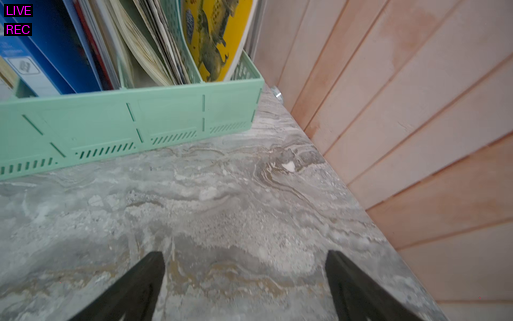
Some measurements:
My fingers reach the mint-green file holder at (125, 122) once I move 5.4in to the left, 1.3in up and 5.2in forward.
